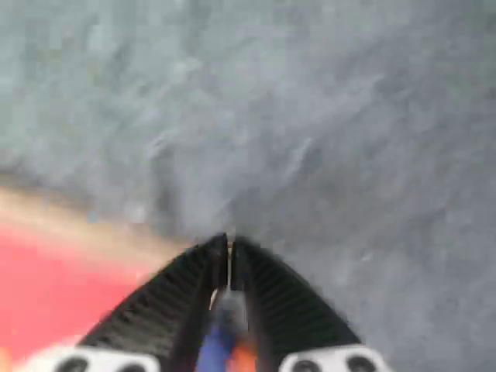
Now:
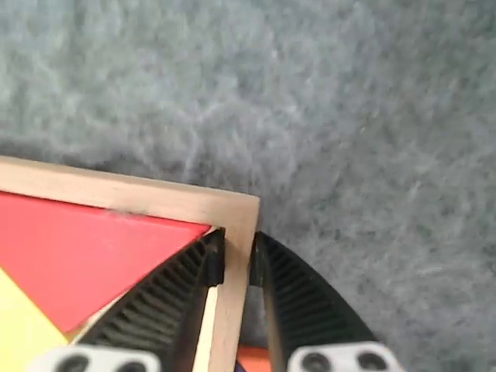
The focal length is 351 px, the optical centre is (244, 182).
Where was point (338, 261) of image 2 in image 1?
[420, 277]
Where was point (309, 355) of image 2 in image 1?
on the gripper
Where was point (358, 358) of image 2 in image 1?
on the gripper
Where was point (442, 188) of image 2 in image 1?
out of view
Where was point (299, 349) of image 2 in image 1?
on the gripper
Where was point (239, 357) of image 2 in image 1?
hidden
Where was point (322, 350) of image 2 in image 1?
on the gripper
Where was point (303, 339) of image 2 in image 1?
on the gripper
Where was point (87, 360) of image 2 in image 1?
on the gripper
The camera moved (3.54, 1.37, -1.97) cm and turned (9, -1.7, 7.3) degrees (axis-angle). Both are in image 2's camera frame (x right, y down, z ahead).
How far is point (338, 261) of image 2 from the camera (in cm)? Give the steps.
Same point in image 1: (420, 277)
Lens distortion: small
Without the rotation = (420, 277) rotated by (-9, 1.7, -7.3) degrees = (458, 315)
Parallax in x = 458 − 338 = 120 px
Pixels from centre = 458 − 244 = 214 px
Depth = (focal length × move right − pixels from centre × move ahead) ÷ parallax = (351 × 3.54 − 214 × (-1.97)) ÷ 120 = (1242.54 − (-421.58)) ÷ 120 = 1664.12 ÷ 120 = 13.9 cm
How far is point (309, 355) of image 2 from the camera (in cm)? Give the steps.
Same point in image 1: it moves with the camera, so can't triangulate
Depth by eye ≈ 7.4 cm
